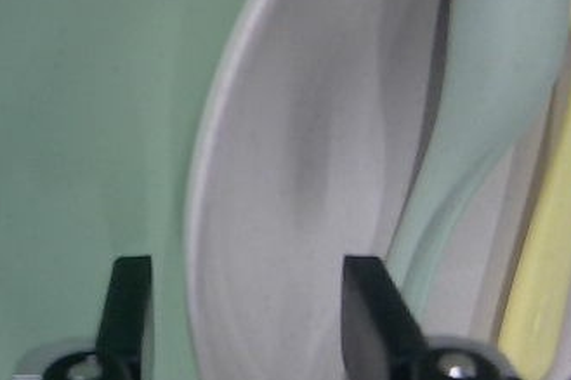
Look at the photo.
The sideways and vertical offset from the gripper's axis to the spoon at (x=509, y=6) is six centimetres to the right and six centimetres up.
Expressed in the hand's own frame, the displacement to the plate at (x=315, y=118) is one centimetre to the right, three centimetres up and three centimetres forward.
Along the gripper's pointing direction, the spoon at (x=509, y=6) lies ahead of the fingertips by three centimetres.
